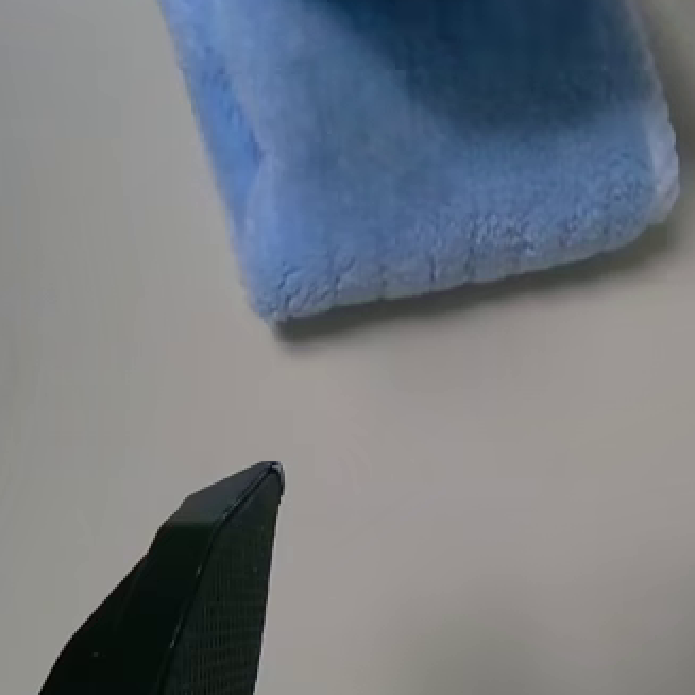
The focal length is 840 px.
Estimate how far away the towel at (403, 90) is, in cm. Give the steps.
Actual size ≈ 13.0 cm
Edges: (200, 130), (644, 44)
Apparent size = √((644 − 200)² + (130 − 44)²) = 452 px
Distance from the camera = focal length × actual size ÷ apparent size = 840 × 13.0 ÷ 452 = 24.2 cm
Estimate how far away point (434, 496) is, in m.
0.234
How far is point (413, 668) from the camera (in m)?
0.228
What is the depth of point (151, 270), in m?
0.244
